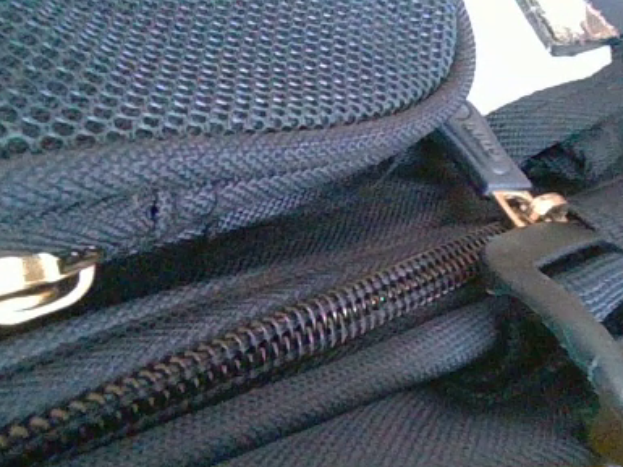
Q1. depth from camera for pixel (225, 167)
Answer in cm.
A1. 8cm

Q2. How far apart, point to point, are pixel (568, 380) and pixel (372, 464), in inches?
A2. 1in

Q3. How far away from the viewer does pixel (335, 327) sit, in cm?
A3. 8cm

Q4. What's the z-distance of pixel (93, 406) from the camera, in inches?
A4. 3in

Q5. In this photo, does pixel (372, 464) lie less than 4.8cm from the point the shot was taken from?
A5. No

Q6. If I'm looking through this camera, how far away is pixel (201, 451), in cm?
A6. 7cm

